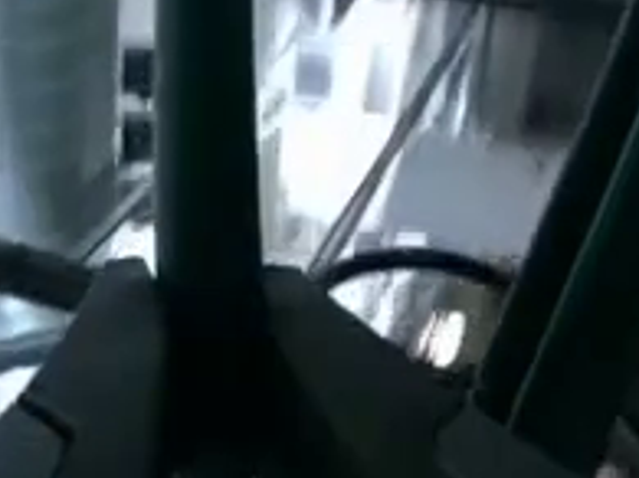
Estimate how far from the lens the point at (201, 270) is.
about 97 millimeters
How far does the point at (624, 325) lie from the point of view of this shot?
about 112 millimeters
Compute the depth of the point at (273, 293) in camera coordinates.
about 99 millimeters
If I'm looking through this camera, how far away is the point at (122, 47)?
about 2824 millimeters
Distance from camera: which is greater, the point at (532, 358) or the point at (44, 456)?
the point at (532, 358)
Please report the distance between the lens and the point at (286, 381).
about 86 millimeters
What distance separates the point at (201, 270) from the point at (273, 293)?
about 7 millimeters
